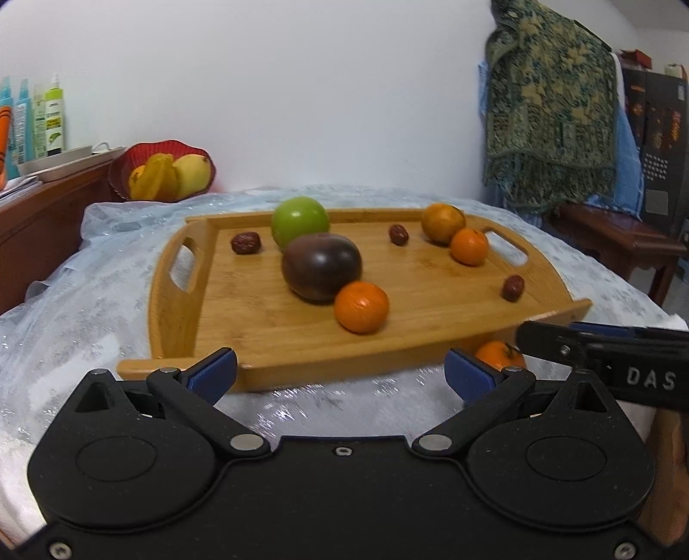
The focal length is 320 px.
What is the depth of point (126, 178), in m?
0.49
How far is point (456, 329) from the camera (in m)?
0.20
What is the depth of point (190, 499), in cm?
4.0
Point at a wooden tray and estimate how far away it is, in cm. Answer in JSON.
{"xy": [237, 302], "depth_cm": 24.8}
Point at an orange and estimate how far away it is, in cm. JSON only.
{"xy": [362, 306], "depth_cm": 21.3}
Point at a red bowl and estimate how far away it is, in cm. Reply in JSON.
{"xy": [137, 154], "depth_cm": 54.4}
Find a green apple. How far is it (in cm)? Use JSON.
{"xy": [297, 216], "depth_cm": 30.3}
